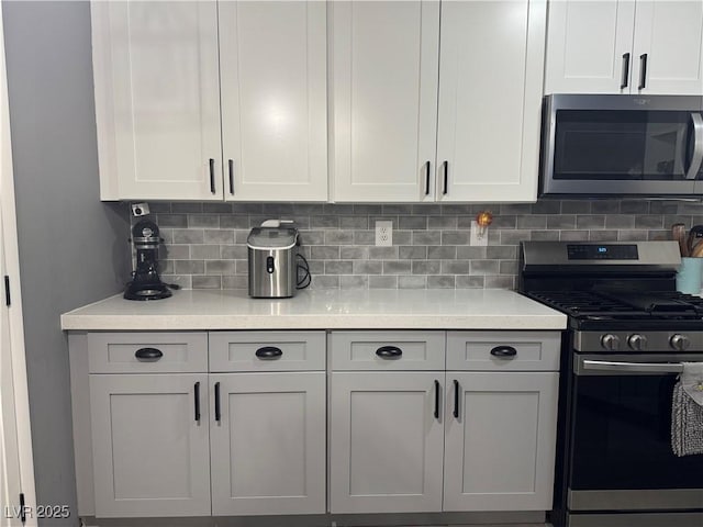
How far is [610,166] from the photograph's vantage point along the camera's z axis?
1.87m

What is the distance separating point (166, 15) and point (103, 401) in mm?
1600

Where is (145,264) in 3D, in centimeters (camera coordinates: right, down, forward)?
(-96, 0, 201)

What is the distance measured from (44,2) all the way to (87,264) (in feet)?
3.22

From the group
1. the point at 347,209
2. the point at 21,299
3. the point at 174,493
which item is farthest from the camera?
the point at 347,209

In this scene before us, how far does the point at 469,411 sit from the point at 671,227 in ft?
5.01

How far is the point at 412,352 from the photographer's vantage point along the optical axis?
1.70 metres

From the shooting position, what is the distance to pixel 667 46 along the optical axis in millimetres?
1843

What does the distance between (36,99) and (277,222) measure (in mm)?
986

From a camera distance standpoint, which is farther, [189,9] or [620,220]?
[620,220]

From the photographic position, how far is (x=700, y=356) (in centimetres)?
162

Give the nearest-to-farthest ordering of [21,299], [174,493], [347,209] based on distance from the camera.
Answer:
[21,299], [174,493], [347,209]

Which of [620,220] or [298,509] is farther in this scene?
[620,220]

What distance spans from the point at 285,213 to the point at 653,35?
183 cm

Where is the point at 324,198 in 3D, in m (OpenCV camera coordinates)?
(-0.12, -0.29, 1.93)

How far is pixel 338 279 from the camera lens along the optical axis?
226 cm

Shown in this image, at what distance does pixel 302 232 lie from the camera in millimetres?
2238

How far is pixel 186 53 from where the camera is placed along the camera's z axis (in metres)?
1.83

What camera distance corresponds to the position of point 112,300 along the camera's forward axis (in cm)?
193

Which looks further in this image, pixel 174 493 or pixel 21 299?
pixel 174 493

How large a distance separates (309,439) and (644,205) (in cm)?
205

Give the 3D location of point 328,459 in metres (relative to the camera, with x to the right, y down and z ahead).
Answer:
(-0.09, 0.79, 1.74)

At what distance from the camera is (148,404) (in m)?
1.69
